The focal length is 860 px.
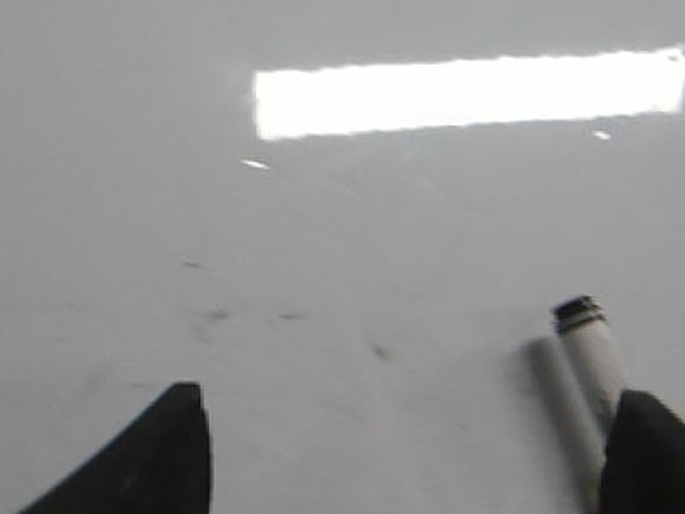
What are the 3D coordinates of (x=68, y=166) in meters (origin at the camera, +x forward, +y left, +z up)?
(0.271, 0.083, 0.028)

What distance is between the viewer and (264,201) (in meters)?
0.277

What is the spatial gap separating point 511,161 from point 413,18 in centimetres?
6.3

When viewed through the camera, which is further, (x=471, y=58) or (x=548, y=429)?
(x=471, y=58)

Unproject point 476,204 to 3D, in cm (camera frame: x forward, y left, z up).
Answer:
(28.8, -4.5, 1.8)

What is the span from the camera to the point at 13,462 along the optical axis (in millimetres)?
247

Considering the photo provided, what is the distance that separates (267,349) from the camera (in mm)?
265

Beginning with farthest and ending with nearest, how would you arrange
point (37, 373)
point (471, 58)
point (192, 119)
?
point (471, 58) → point (192, 119) → point (37, 373)

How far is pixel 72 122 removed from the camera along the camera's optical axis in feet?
0.901

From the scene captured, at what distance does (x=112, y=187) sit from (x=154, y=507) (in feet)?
0.637

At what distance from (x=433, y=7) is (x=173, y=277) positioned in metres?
0.134

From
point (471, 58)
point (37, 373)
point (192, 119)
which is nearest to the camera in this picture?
point (37, 373)

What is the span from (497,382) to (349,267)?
0.059 meters

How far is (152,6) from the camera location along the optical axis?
11.41 inches

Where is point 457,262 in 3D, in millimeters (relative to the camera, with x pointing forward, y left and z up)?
(281, -38, -2)

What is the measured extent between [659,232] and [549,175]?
4.4cm

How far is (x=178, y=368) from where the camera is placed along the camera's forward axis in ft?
0.853

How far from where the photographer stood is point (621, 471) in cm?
10.5

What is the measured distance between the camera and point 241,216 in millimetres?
275

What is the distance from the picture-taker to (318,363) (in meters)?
0.266

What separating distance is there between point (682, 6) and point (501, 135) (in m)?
0.100

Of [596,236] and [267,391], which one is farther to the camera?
[596,236]

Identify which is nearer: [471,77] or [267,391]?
[267,391]
